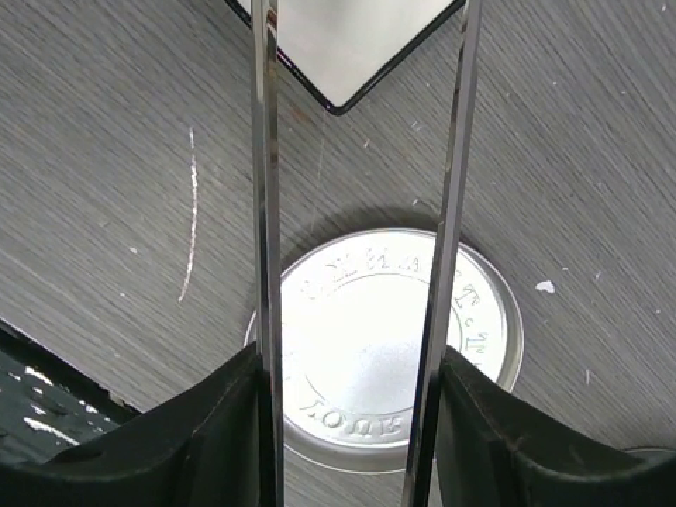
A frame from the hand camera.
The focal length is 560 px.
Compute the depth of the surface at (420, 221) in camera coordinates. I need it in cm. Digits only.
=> 25.7
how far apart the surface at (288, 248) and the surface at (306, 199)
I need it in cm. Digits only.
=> 2.5
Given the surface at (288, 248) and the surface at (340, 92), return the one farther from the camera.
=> surface at (288, 248)
